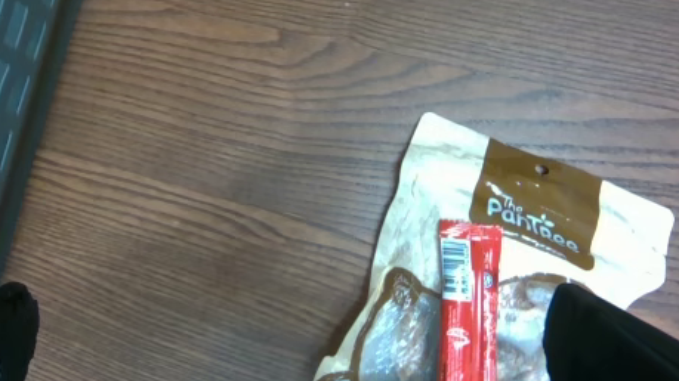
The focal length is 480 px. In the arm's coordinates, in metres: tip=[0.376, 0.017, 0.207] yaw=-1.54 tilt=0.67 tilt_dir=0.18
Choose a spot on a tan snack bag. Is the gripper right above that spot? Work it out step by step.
Tan snack bag: at (586, 231)
Going straight down, the gripper lands at: (323, 265)
Offset right in the picture ~ 0.151 m
Offset up in the picture ~ 0.021 m
Picture right, in the arm's axes = (cos(yaw), sin(yaw)) = (cos(-1.54), sin(-1.54)) = (0.031, -1.000)
Picture up, in the arm's axes = (-sin(yaw), cos(yaw)) = (1.000, 0.031)
Move = offset right * picture right + offset up * picture up = 0.151 * (0.031, -1.000) + 0.021 * (1.000, 0.031) = (0.026, -0.150) m
Goal = tip + move = (0.376, 0.017) + (0.026, -0.150) = (0.402, -0.133) m
Length of the move = sqrt(0.026**2 + (-0.150)**2) = 0.152 m
Lined up (within 0.02 m)? 0.152 >= 0.02, so no
